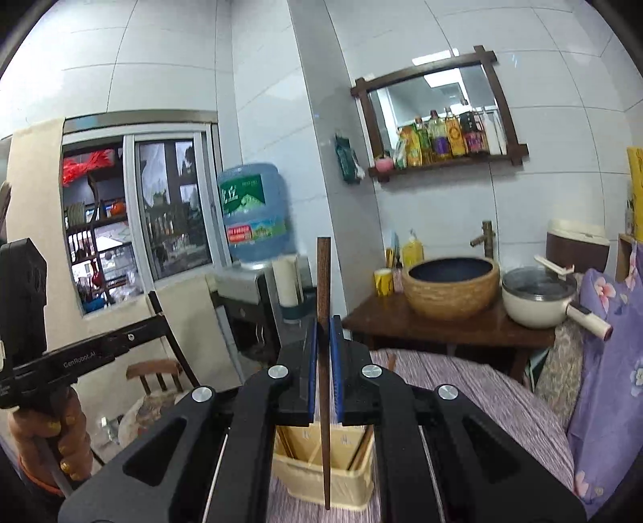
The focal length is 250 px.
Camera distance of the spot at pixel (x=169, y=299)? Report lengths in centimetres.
88.5 centimetres, roughly.
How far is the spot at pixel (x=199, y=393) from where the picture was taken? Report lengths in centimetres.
Roughly 6.3 centimetres from the viewpoint.
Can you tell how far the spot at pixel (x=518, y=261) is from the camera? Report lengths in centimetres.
About 83.4 centimetres from the camera.
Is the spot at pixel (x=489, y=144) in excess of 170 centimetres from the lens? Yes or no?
No.
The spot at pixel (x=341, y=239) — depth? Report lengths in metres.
It's 0.977 metres away.
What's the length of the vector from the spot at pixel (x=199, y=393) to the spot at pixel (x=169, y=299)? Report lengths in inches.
That's roughly 40.2 inches.
